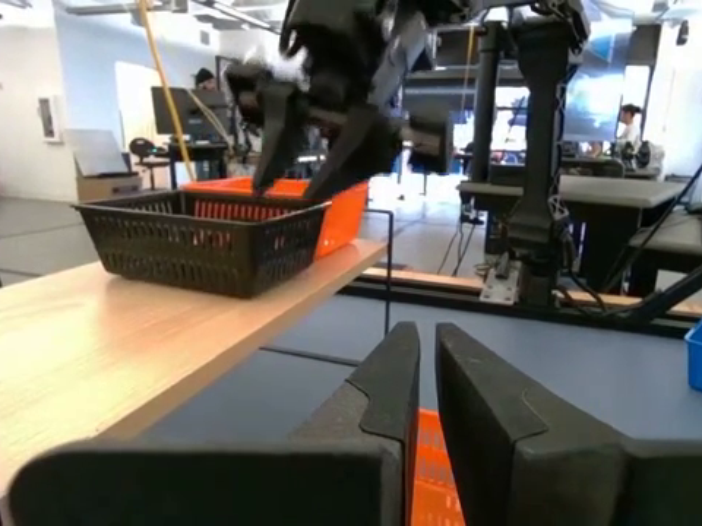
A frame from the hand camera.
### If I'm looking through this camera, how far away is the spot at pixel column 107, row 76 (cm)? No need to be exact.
Approx. 455 cm

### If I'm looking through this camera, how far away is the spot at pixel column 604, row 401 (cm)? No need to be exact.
Approx. 47 cm

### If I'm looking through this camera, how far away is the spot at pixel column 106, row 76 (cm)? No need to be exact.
Approx. 455 cm

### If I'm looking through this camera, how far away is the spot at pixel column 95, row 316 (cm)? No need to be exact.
Approx. 29 cm

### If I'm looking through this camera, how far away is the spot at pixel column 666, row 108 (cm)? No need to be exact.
Approx. 330 cm

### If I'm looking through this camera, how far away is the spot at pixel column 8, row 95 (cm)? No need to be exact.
Approx. 444 cm

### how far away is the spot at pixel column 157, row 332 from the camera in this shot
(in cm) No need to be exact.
Approx. 27 cm

